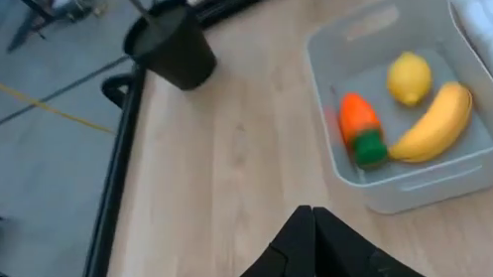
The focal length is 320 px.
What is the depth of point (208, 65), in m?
0.496
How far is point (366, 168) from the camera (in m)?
0.303
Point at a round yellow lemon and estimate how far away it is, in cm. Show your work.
Location: (409, 75)
Edge pixels: (393, 62), (426, 96)
Size in pixels = √((426 − 393)² + (96 − 62)²) = 47 px
Physical size ≈ 4.5 cm
Depth = focal length × physical size / size in pixels = 320 × 4.5 / 47 = 30.6 cm
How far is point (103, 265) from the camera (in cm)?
40.5
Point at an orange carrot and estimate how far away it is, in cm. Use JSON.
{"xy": [361, 127], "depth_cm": 29.6}
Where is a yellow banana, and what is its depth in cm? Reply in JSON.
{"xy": [435, 124], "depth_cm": 27.6}
